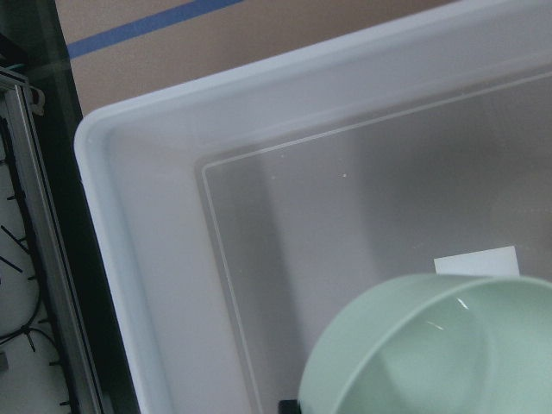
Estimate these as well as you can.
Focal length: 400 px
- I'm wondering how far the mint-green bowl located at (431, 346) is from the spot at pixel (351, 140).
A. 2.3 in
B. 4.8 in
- B. 4.8 in
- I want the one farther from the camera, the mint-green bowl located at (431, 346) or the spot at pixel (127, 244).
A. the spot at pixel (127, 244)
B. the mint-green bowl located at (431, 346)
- B. the mint-green bowl located at (431, 346)
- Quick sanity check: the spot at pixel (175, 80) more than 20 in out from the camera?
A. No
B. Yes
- A. No
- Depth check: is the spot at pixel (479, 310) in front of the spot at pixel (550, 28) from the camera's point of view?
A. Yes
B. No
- A. Yes
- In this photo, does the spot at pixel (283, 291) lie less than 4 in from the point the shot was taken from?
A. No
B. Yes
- A. No
